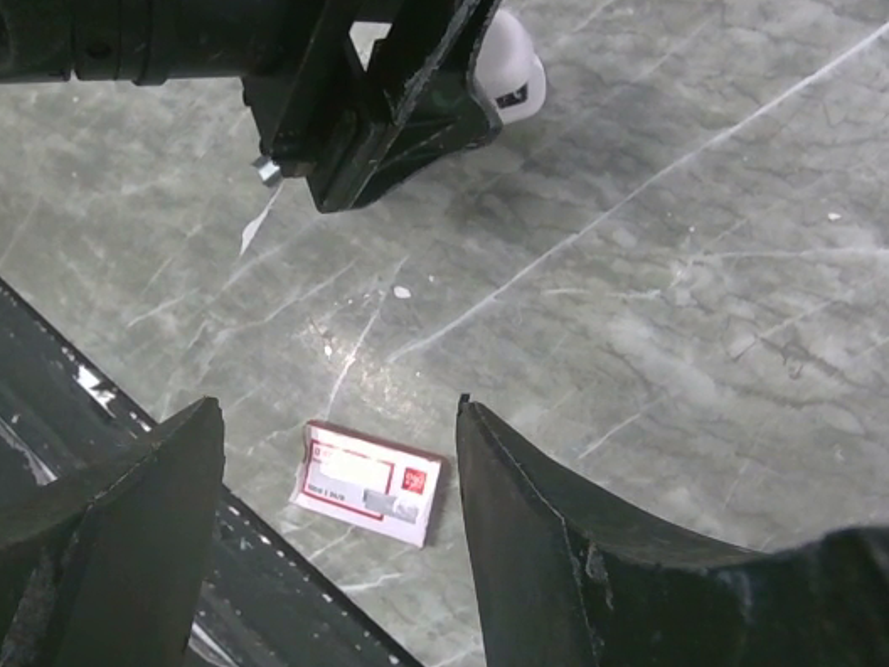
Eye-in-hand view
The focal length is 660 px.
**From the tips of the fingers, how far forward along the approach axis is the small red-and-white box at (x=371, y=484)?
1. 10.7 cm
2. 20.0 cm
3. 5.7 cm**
3

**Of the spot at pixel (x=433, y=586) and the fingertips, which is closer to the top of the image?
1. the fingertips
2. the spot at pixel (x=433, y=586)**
1

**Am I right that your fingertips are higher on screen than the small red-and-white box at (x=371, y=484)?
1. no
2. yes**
2

